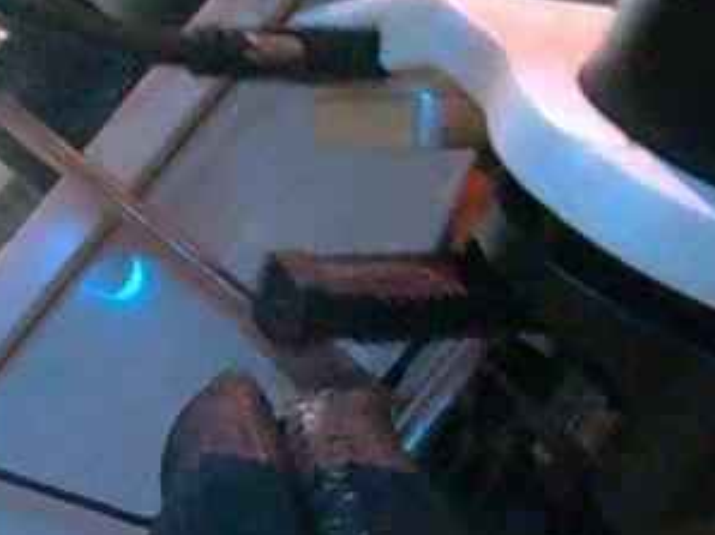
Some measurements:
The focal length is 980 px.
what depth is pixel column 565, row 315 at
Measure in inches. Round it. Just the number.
5
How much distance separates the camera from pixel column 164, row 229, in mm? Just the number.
548
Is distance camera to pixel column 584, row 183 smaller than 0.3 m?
Yes
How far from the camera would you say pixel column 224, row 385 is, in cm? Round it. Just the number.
9
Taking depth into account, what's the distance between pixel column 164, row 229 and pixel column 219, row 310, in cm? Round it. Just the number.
7
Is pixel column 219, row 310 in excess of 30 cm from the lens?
Yes
